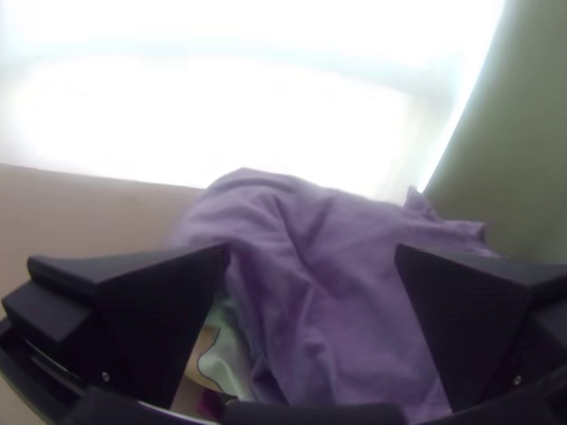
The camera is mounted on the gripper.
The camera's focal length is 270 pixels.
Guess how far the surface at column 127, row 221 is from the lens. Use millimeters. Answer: 313 millimetres.
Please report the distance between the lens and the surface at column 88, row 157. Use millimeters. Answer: 584 millimetres.
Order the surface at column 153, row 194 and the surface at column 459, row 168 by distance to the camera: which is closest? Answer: The surface at column 153, row 194.
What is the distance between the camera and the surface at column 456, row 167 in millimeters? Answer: 527 millimetres.
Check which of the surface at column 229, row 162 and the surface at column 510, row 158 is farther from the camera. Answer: The surface at column 229, row 162.
